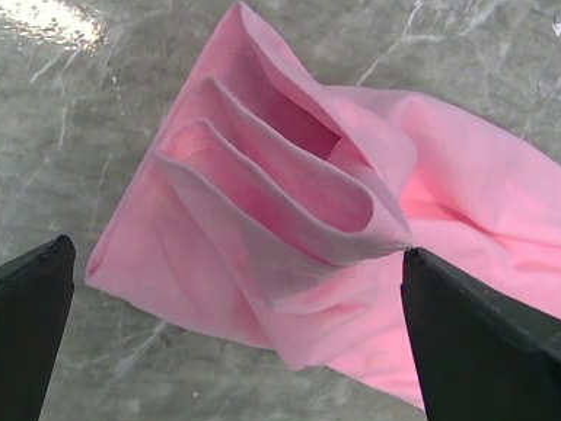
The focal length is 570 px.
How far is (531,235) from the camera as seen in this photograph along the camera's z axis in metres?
0.368

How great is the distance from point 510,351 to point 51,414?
280mm

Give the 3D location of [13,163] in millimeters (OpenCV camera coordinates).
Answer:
(-130, -23, 272)

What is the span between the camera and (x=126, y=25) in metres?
0.279

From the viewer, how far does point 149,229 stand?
29.6 centimetres

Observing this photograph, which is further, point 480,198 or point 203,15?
point 480,198

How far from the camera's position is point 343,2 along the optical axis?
1.048 ft

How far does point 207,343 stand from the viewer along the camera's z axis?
328mm

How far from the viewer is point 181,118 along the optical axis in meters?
0.292

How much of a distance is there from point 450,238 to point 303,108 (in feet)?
0.413

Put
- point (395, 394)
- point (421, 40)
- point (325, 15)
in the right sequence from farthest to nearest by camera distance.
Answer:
1. point (395, 394)
2. point (421, 40)
3. point (325, 15)

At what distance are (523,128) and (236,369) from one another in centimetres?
24.4

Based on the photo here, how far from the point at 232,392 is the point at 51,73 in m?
0.205

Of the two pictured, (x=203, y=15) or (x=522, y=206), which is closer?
(x=203, y=15)

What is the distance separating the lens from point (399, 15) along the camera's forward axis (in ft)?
1.097

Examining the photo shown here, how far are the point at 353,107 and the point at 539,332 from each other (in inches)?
8.20

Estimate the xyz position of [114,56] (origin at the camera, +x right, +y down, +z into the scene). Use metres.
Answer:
(-0.083, -0.077, 0.279)

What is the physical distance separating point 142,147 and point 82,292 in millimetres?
82

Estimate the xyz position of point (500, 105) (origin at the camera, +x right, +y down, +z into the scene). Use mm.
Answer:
(143, -69, 374)

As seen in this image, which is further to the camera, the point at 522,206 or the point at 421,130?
the point at 522,206

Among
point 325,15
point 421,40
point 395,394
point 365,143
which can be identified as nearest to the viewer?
point 365,143

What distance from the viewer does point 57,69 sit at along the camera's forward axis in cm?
27.1

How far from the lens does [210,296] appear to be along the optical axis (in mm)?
310
